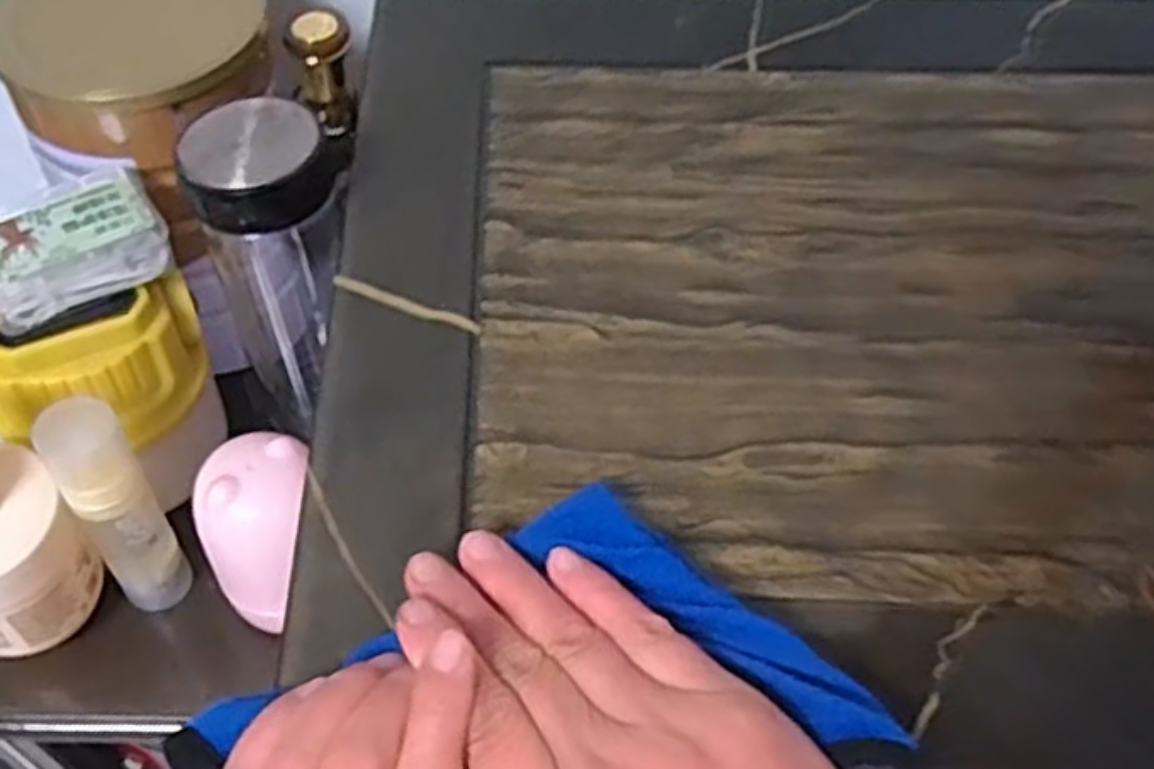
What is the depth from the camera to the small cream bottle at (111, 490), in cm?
47.5
